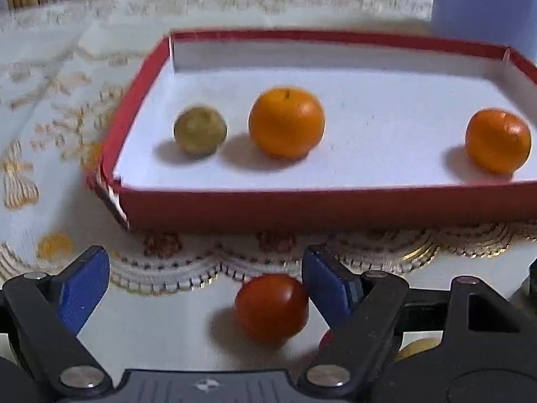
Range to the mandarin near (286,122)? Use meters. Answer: Around 0.221m.
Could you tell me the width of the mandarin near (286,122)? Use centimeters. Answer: Around 4.2cm.
